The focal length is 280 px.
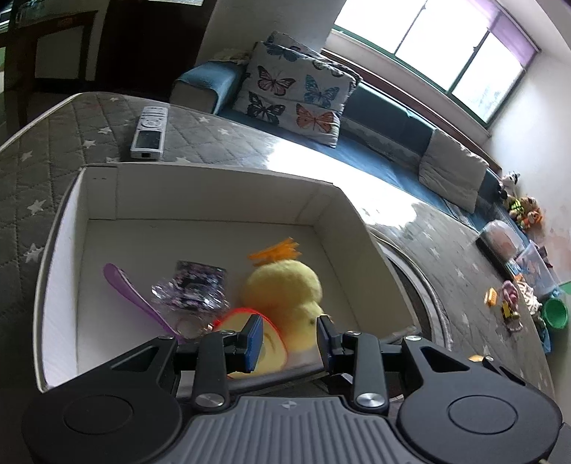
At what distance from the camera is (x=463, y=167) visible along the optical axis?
173.0 centimetres

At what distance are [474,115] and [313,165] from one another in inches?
115.72

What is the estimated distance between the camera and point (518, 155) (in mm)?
1893

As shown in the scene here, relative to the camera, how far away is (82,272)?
192mm

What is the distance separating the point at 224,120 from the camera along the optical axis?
1.630ft

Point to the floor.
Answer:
(565, 358)

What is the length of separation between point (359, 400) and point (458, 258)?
548mm

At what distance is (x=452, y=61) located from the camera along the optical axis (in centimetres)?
198.6

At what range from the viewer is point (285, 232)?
32.7cm

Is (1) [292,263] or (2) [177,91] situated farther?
(2) [177,91]

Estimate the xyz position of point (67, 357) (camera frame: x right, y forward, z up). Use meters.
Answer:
(-0.144, 0.125, -0.078)

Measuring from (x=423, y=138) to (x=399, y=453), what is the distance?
2.098m

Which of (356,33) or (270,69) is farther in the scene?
(356,33)

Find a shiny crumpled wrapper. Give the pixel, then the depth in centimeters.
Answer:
(196, 291), 20.0 centimeters

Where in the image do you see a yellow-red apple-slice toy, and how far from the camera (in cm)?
(270, 346), 18.4 cm

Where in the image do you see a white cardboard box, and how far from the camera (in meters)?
[63, 231], 0.147 meters

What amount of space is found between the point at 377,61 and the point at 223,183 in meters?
2.423

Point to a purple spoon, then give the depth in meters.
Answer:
(133, 294), 0.194 meters

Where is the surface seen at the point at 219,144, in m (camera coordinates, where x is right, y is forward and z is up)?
(-0.107, 0.427, 0.143)

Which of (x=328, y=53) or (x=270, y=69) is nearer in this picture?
(x=270, y=69)

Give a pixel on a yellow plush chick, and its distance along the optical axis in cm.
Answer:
(285, 291), 20.7 cm

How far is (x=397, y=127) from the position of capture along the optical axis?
171.6 centimetres

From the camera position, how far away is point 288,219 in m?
0.331
